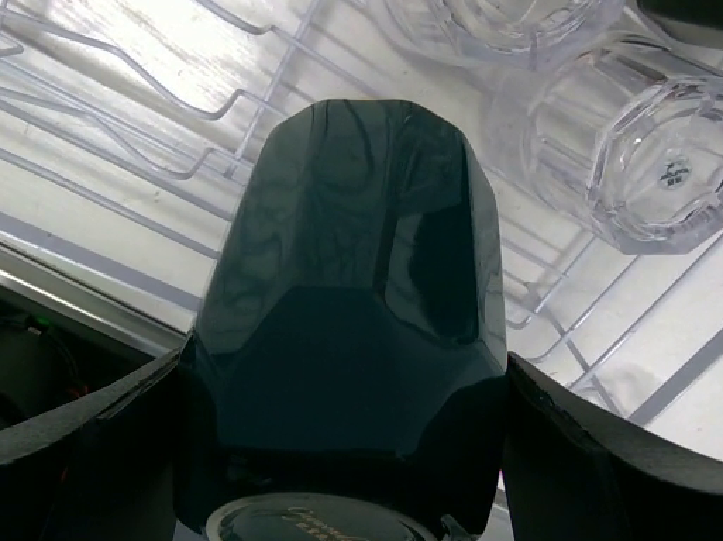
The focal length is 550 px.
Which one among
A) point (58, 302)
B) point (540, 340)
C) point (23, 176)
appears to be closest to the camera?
point (23, 176)

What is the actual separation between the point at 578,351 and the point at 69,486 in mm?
349

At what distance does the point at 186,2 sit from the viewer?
257 millimetres

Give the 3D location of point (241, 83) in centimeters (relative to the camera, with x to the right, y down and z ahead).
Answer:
(-5.9, -9.2, 27.7)

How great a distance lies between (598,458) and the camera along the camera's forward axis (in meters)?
0.078

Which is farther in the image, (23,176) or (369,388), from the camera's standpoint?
(23,176)

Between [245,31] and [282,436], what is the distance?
227 millimetres

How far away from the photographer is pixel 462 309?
0.359ft

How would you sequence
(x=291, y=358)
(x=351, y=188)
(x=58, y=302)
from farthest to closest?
(x=58, y=302)
(x=351, y=188)
(x=291, y=358)

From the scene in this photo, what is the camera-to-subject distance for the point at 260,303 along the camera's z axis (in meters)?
0.108

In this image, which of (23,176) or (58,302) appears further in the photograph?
(58,302)

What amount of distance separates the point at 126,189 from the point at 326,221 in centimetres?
21.8

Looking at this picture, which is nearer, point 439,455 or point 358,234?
point 439,455

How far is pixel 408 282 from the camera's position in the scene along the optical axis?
0.110 meters

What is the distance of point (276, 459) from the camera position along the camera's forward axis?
9.0cm

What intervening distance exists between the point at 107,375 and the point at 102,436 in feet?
0.922

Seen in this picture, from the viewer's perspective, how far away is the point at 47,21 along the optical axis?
0.258 m

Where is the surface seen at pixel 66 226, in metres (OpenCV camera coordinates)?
(-0.164, -0.025, 0.309)

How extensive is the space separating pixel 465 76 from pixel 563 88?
0.070m

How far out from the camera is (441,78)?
0.280 metres

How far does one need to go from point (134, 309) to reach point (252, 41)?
17.4 centimetres

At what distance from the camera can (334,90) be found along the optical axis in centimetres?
28.1

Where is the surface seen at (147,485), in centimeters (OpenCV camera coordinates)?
(-4.3, 4.3, 10.9)
